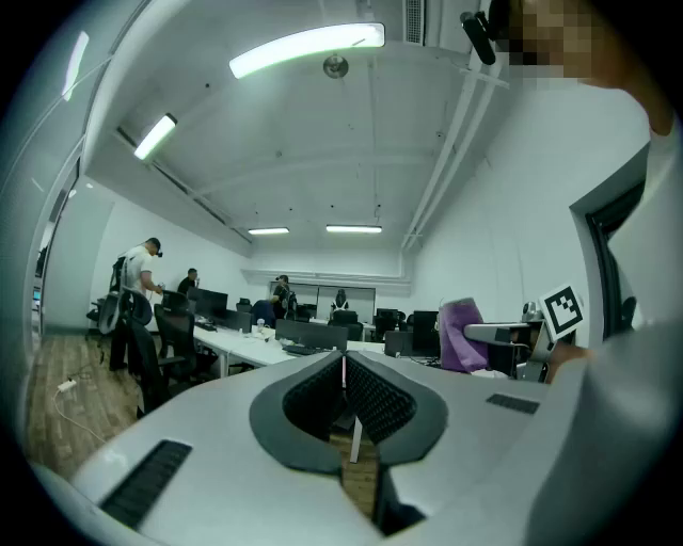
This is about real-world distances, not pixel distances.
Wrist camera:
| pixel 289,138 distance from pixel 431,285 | 359 centimeters. |
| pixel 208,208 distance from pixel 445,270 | 578 centimeters. |
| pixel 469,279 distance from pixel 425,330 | 102 centimeters. |
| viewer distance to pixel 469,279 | 172 centimeters. |
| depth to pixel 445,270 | 240 centimeters. |
